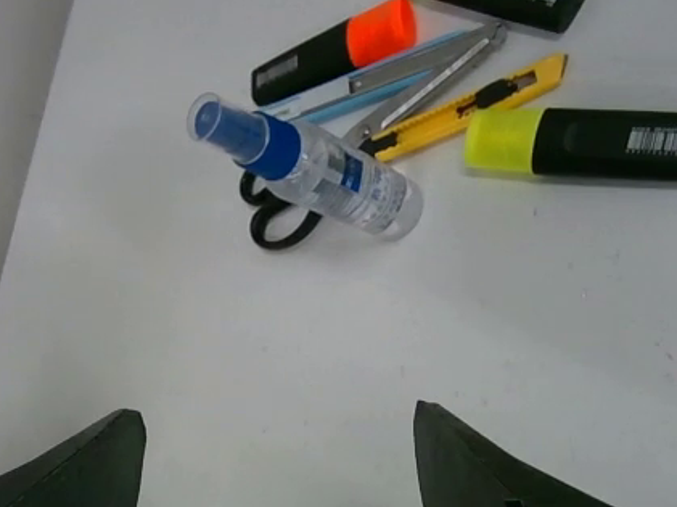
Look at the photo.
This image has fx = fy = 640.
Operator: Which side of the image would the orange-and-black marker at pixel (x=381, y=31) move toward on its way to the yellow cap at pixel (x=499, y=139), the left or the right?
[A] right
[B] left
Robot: [A] right
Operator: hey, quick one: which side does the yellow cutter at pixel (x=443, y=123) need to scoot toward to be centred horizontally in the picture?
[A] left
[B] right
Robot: [A] left
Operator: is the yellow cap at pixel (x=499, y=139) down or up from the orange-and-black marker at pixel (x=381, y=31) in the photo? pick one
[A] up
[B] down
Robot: [B] down
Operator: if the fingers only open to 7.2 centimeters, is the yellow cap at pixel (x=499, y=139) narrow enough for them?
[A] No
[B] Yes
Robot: [B] Yes
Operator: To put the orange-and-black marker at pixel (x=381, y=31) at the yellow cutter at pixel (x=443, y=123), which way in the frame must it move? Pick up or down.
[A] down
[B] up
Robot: [A] down
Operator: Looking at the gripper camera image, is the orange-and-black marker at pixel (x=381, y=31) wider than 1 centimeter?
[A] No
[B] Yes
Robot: [B] Yes
